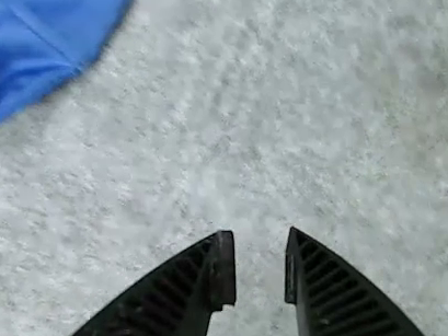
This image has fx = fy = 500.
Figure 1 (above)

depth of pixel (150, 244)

The image puts pixel (150, 244) at a depth of 22.9 cm.

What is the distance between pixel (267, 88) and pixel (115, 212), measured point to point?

Pixel (267, 88) and pixel (115, 212) sit about 8.8 cm from each other.

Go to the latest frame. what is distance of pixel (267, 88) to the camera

Looking through the camera, pixel (267, 88) is about 20.2 cm away.

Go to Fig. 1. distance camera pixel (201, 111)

The z-distance from the camera to pixel (201, 111) is 20.7 cm.

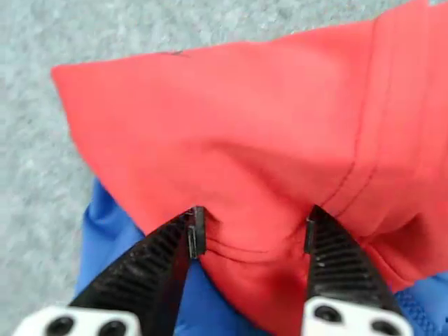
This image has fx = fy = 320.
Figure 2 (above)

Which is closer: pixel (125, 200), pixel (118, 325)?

Of the two, pixel (125, 200) and pixel (118, 325), the one nearest the camera is pixel (118, 325).

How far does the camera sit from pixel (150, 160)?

The z-distance from the camera to pixel (150, 160) is 14.3 cm.

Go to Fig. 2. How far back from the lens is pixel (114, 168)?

Pixel (114, 168) is at a depth of 15.4 cm.

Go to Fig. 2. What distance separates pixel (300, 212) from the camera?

From the lens, pixel (300, 212) is about 12.9 cm away.

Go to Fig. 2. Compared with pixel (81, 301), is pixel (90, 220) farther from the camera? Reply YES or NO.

YES

